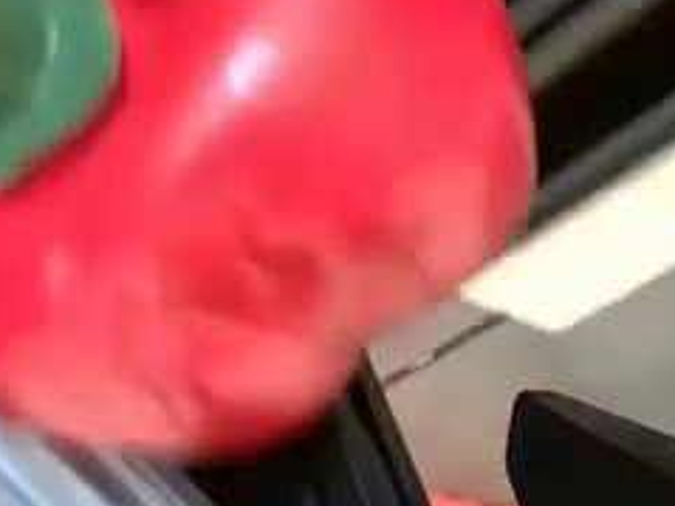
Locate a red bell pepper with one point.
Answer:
(165,108)

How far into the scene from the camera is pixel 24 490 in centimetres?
12.4

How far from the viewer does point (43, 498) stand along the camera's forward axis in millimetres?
125

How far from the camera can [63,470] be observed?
4.95 inches

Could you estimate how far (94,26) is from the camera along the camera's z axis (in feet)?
0.307

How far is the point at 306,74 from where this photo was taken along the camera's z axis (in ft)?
0.320
